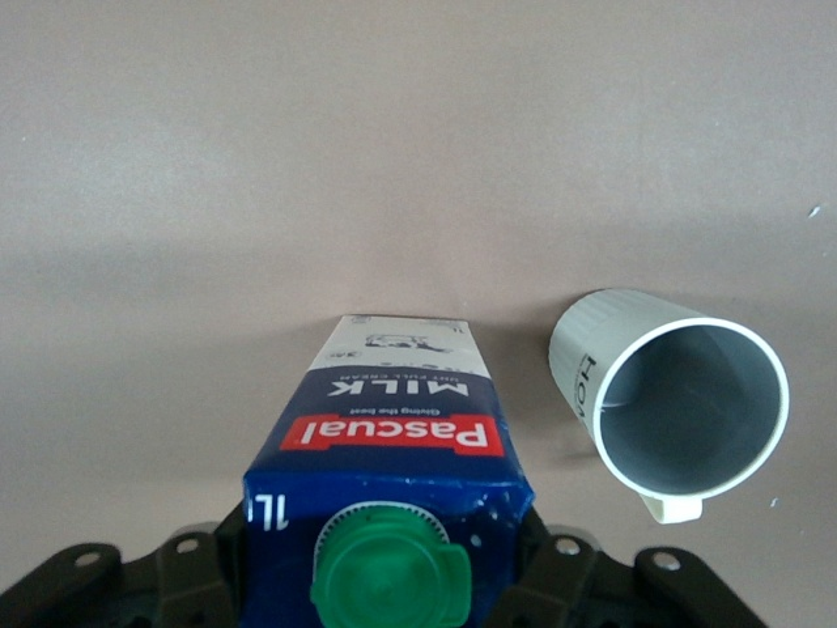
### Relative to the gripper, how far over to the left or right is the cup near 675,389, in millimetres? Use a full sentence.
The left/right gap between the gripper fingers and the cup near 675,389 measures 152mm to the right.

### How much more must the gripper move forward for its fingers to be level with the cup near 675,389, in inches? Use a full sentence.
In the gripper's forward direction, the gap from the tips to the cup near 675,389 measures 4.7in.

